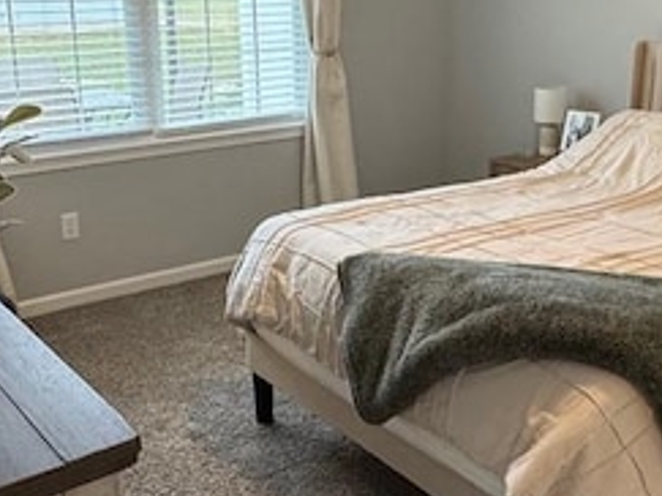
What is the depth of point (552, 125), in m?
4.246
